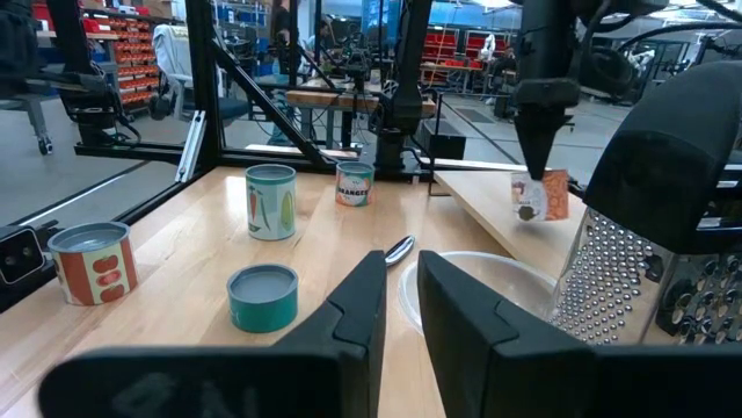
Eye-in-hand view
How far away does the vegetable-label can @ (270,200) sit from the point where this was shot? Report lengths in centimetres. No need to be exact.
Somewhere near 47 cm.
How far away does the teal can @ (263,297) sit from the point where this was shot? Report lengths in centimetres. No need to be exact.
Somewhere near 34 cm.
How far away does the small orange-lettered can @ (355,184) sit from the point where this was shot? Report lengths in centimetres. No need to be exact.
Somewhere near 60 cm.
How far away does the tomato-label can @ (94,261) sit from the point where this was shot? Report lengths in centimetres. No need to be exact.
Somewhere near 34 cm.
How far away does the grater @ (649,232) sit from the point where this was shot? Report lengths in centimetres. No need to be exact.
Somewhere near 16 cm.
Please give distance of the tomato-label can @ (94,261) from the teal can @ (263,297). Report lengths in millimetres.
Around 158 mm, point to point.
